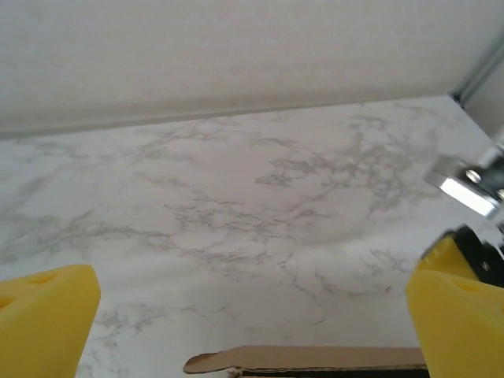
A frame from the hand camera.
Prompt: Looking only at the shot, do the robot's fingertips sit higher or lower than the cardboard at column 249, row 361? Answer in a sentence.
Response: In the shot, the robot's fingertips appear higher than the cardboard at column 249, row 361.

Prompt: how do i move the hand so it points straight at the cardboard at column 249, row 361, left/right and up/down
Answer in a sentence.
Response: It needs 0.3 cm left and 12.1 cm down.

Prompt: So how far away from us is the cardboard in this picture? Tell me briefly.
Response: Looks like 19.6 cm.

